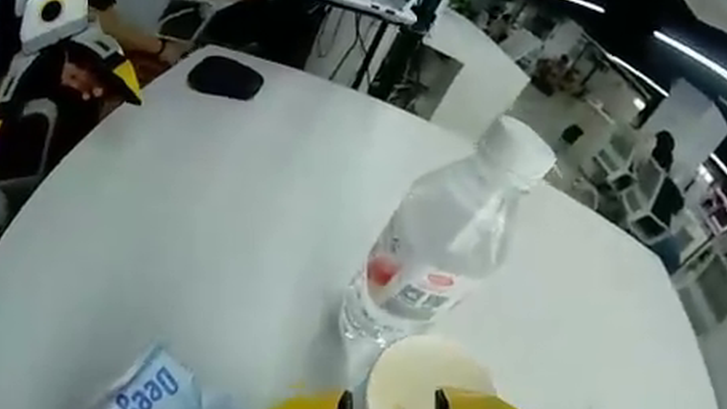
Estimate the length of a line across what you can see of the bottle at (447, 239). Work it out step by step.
Real size ≈ 5.7 cm
Opposite edges: (400, 207), (494, 270)
Size in pixels = sqrt((494 - 400)^2 + (270 - 207)^2) = 113 px
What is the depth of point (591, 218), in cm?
63.2
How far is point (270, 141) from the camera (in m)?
0.338
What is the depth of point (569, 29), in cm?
376.1
